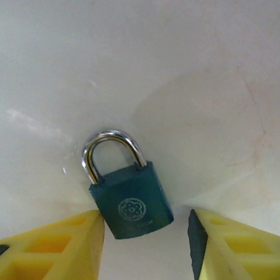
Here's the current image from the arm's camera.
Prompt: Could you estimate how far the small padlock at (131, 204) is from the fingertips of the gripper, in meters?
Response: Distance is 0.014m.

